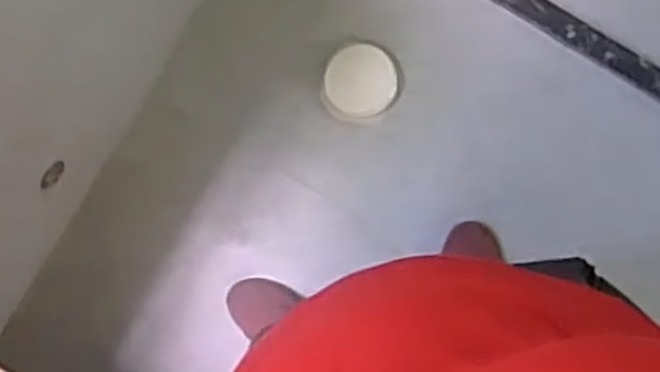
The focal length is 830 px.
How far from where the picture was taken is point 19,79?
1084 mm

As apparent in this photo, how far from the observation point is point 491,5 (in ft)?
4.13

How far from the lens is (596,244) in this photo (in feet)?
4.18

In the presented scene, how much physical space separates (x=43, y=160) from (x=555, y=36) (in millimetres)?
771

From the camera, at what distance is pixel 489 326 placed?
1.197 ft

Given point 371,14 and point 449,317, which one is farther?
point 371,14

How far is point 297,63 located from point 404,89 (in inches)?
7.12

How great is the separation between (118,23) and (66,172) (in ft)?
0.76

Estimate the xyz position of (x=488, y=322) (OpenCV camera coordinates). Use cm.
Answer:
(7.1, 6.1, 37.0)

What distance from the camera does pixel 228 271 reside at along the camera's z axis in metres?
1.32

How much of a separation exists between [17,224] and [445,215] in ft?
2.07

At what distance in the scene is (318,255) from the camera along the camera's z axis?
4.236ft

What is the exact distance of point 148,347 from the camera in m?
1.34

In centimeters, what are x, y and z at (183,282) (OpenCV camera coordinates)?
(-23.3, 15.3, 133.3)

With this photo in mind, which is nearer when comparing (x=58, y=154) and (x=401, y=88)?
(x=58, y=154)

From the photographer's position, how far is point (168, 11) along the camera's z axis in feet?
4.17

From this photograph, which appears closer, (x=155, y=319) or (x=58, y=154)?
(x=58, y=154)

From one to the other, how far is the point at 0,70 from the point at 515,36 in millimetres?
734

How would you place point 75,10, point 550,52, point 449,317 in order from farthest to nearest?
point 550,52 > point 75,10 > point 449,317

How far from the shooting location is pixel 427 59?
131.0 centimetres

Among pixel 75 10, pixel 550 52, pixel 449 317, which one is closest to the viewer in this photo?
pixel 449 317

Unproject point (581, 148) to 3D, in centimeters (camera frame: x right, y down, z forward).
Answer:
(38.6, -5.8, 126.7)
